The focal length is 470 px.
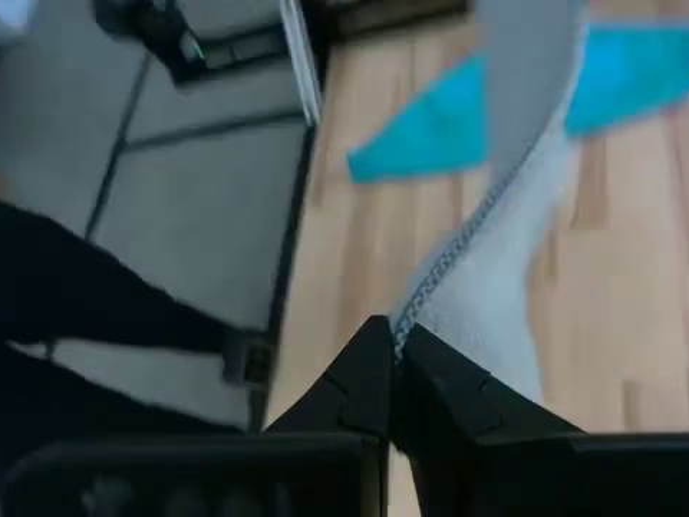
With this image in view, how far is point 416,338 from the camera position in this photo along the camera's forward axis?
93 millimetres

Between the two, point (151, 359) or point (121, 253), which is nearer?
point (151, 359)

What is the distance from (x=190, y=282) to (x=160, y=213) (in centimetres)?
39.5

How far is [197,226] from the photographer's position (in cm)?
180.4

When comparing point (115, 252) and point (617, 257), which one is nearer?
point (617, 257)

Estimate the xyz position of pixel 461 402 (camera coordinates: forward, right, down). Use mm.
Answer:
(67, 17, 21)

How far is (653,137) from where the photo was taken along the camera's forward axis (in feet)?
1.33

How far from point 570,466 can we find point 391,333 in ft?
0.19

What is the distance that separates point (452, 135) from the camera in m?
0.49

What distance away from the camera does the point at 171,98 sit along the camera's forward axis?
2208mm

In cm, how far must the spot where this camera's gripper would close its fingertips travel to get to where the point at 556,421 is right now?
5.0

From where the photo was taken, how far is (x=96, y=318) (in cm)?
87.9

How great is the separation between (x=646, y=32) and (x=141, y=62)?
2538 millimetres

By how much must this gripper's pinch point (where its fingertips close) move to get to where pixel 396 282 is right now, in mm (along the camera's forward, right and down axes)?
(355, 38, 5)

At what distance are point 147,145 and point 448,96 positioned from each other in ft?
6.40

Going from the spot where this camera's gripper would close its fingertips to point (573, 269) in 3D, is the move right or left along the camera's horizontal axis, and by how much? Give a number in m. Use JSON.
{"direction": "right", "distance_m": 0.183}

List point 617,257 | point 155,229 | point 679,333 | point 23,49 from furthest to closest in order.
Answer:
1. point 23,49
2. point 155,229
3. point 617,257
4. point 679,333

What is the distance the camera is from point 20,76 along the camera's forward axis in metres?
2.98

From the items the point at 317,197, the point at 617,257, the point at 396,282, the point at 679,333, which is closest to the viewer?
the point at 679,333

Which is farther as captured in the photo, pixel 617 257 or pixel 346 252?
pixel 346 252

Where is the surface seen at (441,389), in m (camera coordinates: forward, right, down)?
(0.070, 0.015, 0.020)

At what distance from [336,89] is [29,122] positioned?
2809 mm

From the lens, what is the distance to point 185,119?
2.10 m

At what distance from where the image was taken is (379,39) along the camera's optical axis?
59.8cm

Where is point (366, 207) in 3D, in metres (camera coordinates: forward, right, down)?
(0.513, 0.025, -0.056)

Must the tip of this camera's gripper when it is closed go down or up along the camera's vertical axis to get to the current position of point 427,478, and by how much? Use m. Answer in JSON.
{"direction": "down", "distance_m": 0.019}

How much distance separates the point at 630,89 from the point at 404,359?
0.46m
